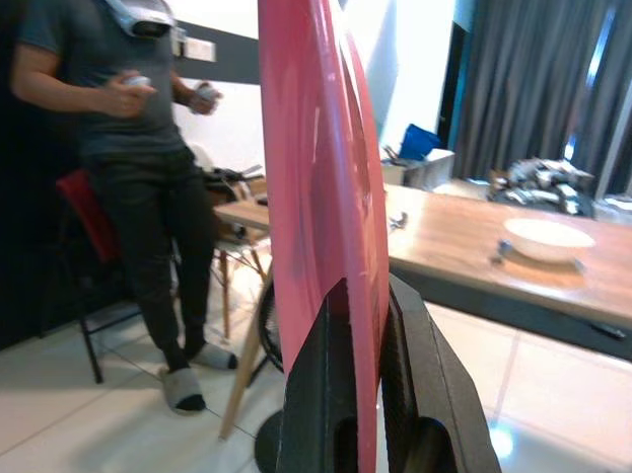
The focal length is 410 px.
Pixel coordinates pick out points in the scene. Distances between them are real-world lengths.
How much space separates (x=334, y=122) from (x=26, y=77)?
1.177 m

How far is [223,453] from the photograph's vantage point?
108.2 cm

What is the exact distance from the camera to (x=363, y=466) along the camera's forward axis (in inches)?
2.62

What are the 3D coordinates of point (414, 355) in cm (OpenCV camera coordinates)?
(1.7, 2.1, 7.4)

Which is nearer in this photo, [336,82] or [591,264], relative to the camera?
[336,82]

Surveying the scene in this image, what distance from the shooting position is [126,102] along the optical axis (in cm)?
95.0

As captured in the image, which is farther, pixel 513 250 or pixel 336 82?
pixel 513 250

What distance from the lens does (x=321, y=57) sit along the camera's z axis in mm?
71

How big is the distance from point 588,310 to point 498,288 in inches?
4.85

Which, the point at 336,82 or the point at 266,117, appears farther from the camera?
the point at 266,117

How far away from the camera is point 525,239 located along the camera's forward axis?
757 mm

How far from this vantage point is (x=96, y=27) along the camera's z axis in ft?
3.293

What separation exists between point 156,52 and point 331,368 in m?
1.278

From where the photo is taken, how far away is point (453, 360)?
0.245 feet

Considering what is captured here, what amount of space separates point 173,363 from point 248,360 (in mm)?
355

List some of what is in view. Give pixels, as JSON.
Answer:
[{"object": "plate", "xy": [316, 178]}]

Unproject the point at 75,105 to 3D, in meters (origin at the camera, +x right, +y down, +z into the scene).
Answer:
(-0.566, -0.309, 0.969)

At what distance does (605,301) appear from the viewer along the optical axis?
0.610 m
